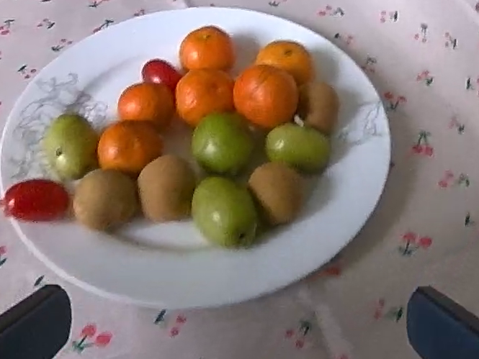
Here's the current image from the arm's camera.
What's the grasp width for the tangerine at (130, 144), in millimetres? 30 millimetres.
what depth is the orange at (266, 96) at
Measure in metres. 0.254 metres.
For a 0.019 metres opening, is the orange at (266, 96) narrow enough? No.
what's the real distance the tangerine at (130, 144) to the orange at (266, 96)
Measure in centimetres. 6.8 centimetres.
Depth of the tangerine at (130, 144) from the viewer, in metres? 0.246 metres.
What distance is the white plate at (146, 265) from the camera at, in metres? 0.228 metres.
